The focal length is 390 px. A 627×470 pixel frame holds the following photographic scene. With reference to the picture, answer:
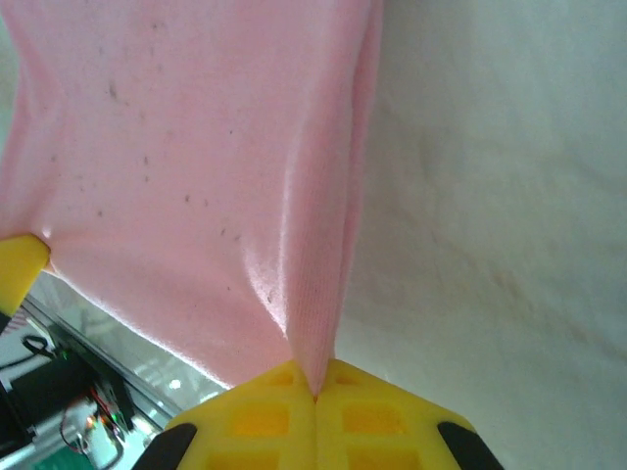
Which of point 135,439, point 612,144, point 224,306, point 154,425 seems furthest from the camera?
point 135,439

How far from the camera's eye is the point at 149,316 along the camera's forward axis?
0.176 m

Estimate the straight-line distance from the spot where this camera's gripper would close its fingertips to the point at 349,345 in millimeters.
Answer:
38

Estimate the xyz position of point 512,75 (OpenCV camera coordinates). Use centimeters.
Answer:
(3.8, -3.0, 7.2)

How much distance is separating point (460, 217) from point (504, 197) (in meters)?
0.011

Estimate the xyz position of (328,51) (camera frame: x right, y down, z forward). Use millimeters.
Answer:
(5, -44, 91)

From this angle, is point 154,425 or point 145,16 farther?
point 154,425

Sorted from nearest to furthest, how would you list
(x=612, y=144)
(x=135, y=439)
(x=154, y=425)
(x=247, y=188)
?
(x=612, y=144), (x=247, y=188), (x=154, y=425), (x=135, y=439)

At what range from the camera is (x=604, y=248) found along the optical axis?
72 mm

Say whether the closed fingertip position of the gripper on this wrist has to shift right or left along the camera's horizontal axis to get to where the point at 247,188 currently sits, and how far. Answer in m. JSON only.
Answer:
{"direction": "left", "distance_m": 0.021}

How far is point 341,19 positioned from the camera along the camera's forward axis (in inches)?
3.41

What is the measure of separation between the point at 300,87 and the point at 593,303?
0.270 feet

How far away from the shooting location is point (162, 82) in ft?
0.450

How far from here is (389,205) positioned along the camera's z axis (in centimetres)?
9.9

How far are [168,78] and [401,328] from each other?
0.114m

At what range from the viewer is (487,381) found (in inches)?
3.87

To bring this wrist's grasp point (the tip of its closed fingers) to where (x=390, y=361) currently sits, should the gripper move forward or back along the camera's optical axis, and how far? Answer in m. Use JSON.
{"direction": "forward", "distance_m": 0.026}

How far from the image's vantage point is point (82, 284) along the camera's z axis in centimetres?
19.9

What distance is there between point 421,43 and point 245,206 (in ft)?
0.234

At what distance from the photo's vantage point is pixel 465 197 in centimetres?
8.6

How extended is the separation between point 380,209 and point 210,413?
0.063 metres

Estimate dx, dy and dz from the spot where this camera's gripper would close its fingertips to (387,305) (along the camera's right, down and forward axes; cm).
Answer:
(2.1, -1.5, 1.9)

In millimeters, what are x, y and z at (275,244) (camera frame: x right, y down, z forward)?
(-10, 2, 121)

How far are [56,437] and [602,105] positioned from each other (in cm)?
50.5

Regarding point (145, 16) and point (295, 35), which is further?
point (145, 16)

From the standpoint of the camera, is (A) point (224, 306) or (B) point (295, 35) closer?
(B) point (295, 35)

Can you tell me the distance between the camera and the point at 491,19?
0.232 ft
